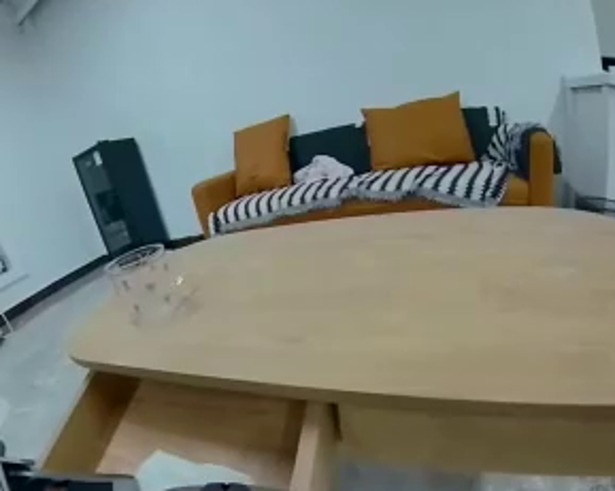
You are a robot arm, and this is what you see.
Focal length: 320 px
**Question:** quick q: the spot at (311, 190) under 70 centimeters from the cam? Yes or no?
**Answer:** No.

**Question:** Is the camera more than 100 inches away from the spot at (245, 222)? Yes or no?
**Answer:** No.

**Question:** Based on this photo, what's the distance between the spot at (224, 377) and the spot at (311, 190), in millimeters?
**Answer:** Approx. 1406 millimeters.

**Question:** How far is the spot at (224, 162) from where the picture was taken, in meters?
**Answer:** Approx. 2.315 meters.

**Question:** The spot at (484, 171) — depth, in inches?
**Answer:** Approx. 54.8 inches.

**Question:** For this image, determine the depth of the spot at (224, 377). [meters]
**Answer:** Approx. 0.253 meters.

